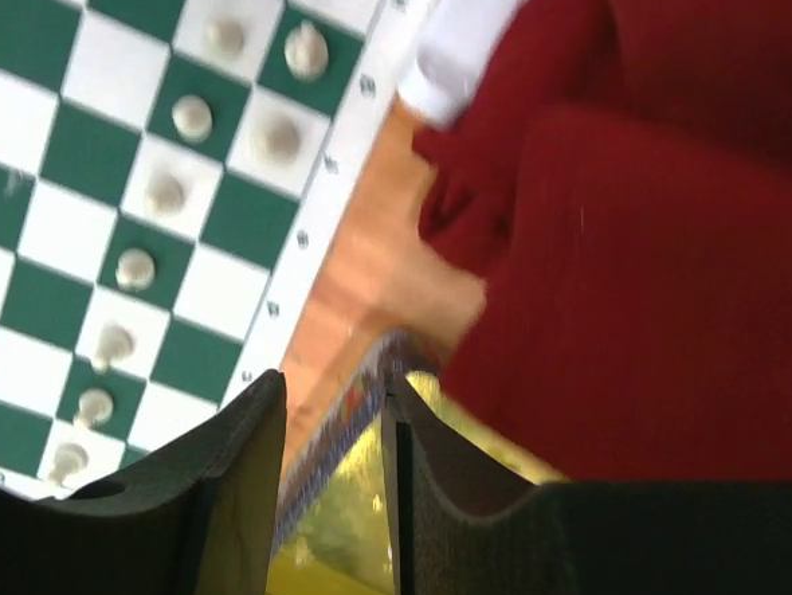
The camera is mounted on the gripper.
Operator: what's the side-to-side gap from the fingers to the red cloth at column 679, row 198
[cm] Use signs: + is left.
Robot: -7.5
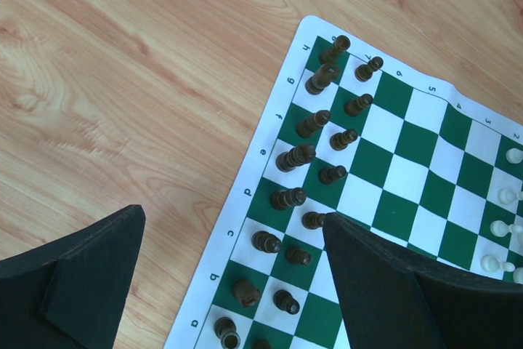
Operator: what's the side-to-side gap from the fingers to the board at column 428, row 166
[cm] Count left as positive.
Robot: -18.7
